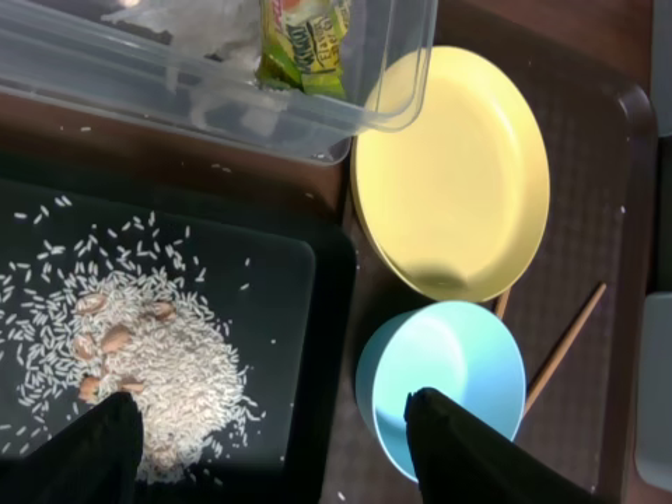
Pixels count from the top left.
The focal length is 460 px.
From this vantage point, how far off is the yellow plate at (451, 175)? Tell me briefly.
Answer: 0.35 m, roughly.
Should the end effector go left or right so it's aligned with the light blue bowl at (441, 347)? Tell me briefly.
Answer: I'm going with right.
Could you work out how far sideways the hand has to go to line up with the yellow plate? Tell me briefly.
Answer: Approximately 0.14 m to the right.
